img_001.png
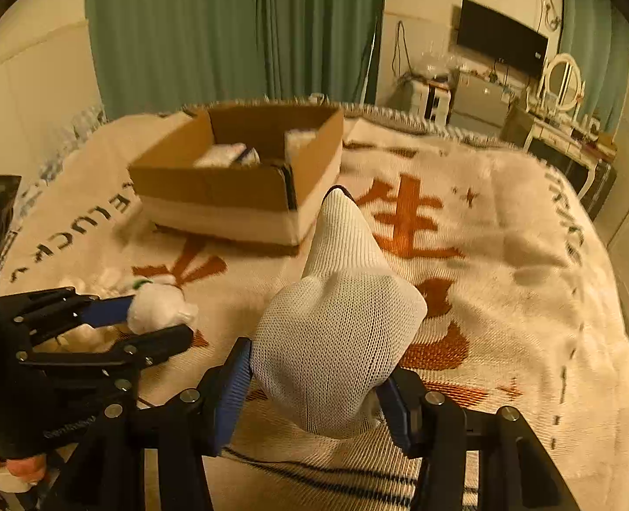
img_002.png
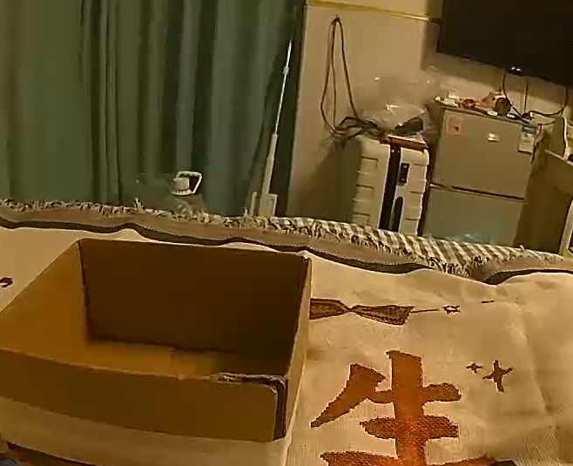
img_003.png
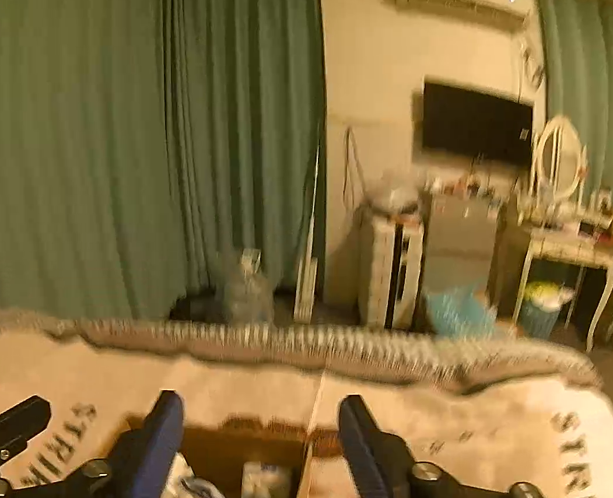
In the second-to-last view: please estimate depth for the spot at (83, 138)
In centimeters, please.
222.3 cm
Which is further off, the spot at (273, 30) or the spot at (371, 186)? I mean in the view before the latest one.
the spot at (273, 30)
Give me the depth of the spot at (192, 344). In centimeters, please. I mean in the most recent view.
60.9 cm
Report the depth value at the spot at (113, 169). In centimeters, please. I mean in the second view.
236.9 cm
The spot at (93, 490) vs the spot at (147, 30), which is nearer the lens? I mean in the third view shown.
the spot at (93, 490)
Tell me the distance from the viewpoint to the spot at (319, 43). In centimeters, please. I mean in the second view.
217.3 cm
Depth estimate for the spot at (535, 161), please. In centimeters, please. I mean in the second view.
211.5 cm
